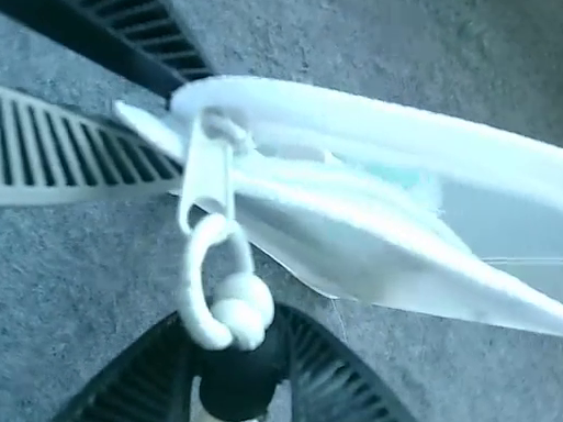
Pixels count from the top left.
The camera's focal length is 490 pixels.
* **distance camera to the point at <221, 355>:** 10.6 centimeters
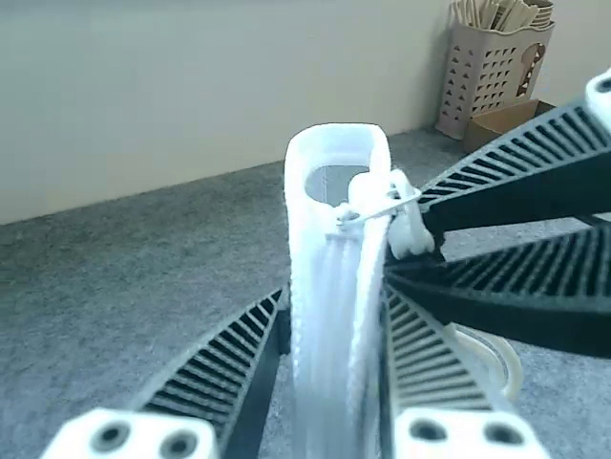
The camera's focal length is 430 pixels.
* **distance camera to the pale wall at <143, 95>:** 50.7 centimeters
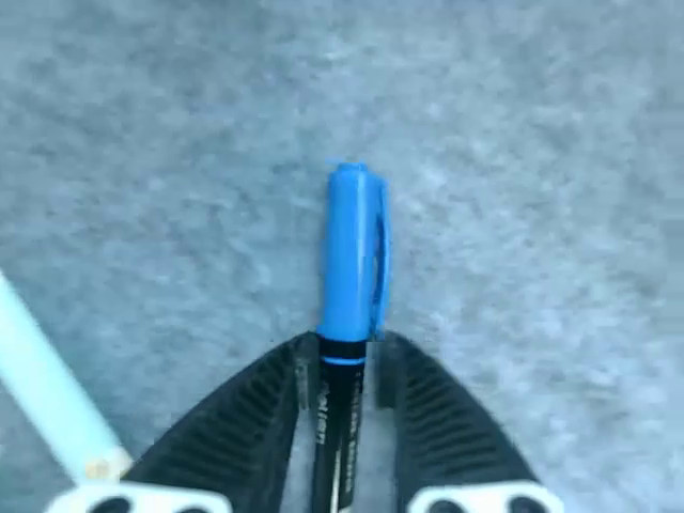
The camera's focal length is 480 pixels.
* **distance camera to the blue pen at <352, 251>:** 11.4 centimeters
